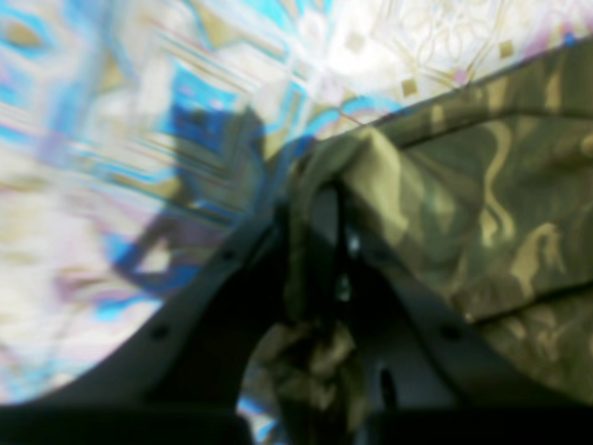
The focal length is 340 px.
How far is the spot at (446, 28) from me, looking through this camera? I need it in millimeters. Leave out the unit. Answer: 149
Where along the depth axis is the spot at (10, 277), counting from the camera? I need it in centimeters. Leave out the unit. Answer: 15.5
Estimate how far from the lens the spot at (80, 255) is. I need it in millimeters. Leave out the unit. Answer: 156
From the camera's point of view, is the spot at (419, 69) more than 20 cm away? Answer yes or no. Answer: no
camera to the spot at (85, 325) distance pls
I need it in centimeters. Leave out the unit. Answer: 16.6
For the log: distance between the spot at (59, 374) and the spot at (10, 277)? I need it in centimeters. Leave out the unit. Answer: 5.4
